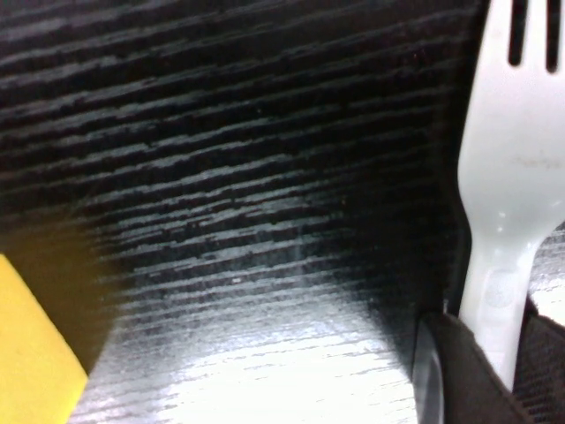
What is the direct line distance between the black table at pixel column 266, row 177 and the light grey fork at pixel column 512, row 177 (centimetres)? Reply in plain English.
Straight-line distance, the black table at pixel column 266, row 177 to the light grey fork at pixel column 512, row 177: 5 centimetres.
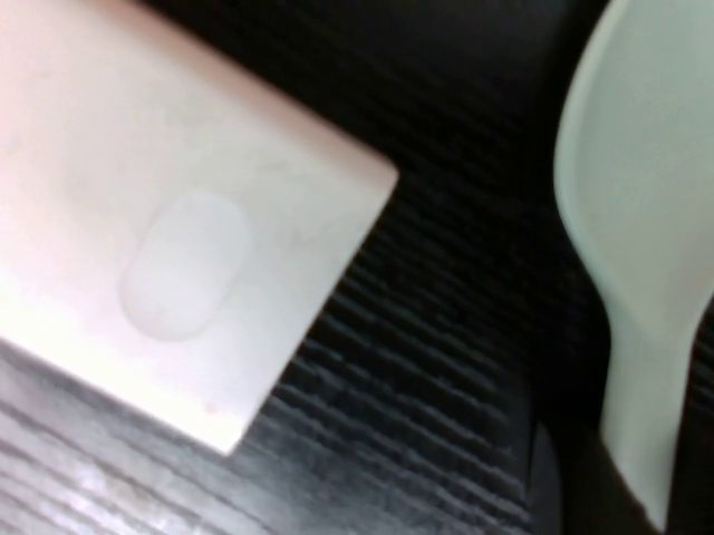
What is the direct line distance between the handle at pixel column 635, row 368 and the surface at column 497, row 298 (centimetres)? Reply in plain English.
Straight-line distance, the handle at pixel column 635, row 368 to the surface at column 497, row 298: 3 centimetres.
